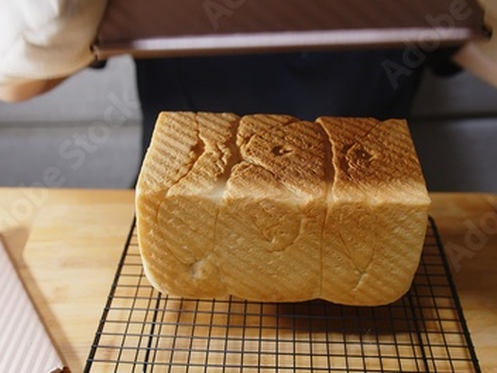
<question>Report the depth value at the loaf of bread. Measure in cm.</question>
<answer>51.5cm</answer>
<question>What would a ruler say the loaf of bread is, lengthwise? Measure in cm.</question>
<answer>19.5cm</answer>
